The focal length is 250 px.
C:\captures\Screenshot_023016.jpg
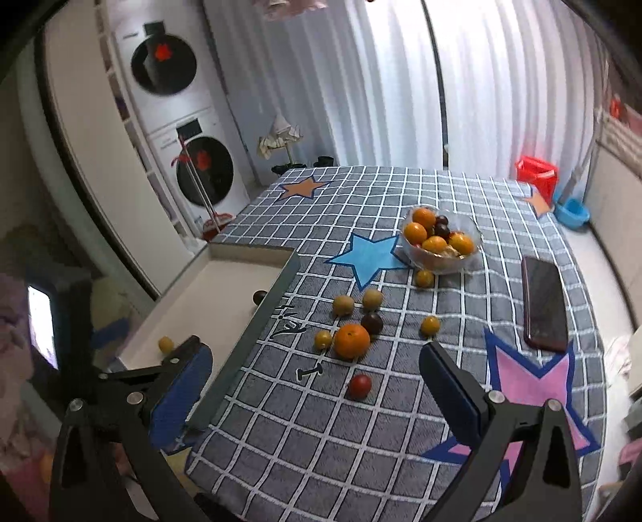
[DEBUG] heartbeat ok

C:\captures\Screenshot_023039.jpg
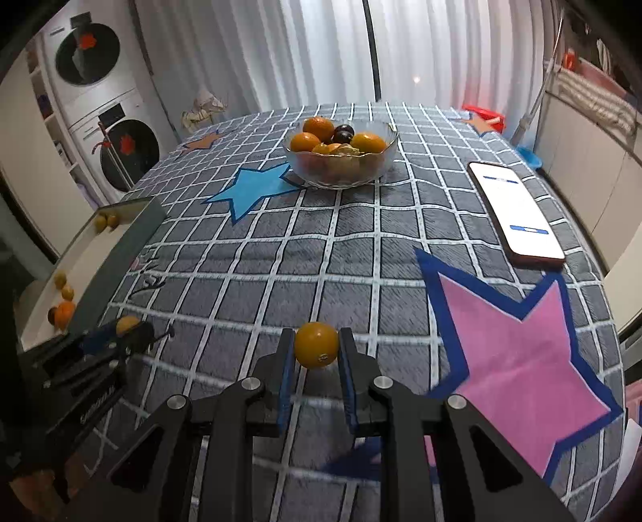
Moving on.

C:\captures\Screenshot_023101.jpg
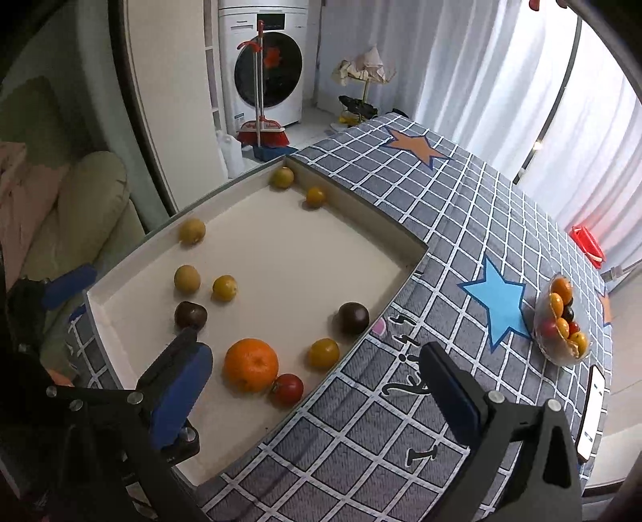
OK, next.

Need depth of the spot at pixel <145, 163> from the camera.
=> ~67.5cm.
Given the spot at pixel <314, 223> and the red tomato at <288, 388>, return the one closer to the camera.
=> The red tomato at <288, 388>.
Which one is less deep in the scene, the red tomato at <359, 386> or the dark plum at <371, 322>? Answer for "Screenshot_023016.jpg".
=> The red tomato.
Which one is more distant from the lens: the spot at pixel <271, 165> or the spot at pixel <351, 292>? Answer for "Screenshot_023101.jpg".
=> The spot at pixel <271, 165>.
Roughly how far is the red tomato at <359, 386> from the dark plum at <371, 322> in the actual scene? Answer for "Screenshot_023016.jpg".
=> ~7.6cm.
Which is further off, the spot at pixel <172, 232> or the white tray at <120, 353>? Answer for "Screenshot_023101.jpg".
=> The spot at pixel <172, 232>.
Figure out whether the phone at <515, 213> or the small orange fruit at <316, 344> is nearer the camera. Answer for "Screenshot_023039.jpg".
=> The small orange fruit.
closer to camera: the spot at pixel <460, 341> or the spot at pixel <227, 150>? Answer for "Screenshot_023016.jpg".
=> The spot at pixel <460, 341>.
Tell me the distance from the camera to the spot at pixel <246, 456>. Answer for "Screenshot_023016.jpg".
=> ~19.9cm.
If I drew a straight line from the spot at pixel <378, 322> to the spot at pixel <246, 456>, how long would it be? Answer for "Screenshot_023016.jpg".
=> ~21.0cm.
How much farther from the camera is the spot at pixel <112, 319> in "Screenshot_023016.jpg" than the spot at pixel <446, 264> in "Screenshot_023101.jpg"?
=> 30.5cm.
